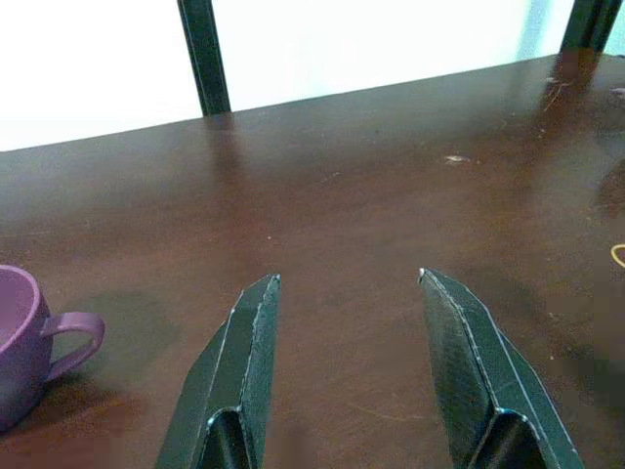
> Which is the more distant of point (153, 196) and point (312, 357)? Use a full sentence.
Of point (153, 196) and point (312, 357), the one farther from the camera is point (153, 196).
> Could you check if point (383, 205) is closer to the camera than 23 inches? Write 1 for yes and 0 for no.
1
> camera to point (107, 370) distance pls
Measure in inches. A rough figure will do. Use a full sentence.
The z-distance from the camera to point (107, 370) is 10 inches.
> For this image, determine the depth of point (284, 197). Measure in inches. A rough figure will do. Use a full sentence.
Looking through the camera, point (284, 197) is about 16 inches away.
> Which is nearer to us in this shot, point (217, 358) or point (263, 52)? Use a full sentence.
Measured from the camera, the closer of point (217, 358) and point (263, 52) is point (217, 358).
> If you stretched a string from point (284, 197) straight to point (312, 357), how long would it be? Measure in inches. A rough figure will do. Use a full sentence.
A string stretched from point (284, 197) to point (312, 357) would measure 8 inches.
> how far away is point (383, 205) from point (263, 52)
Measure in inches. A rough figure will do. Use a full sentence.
distance from point (263, 52) to point (383, 205) is roughly 16 inches
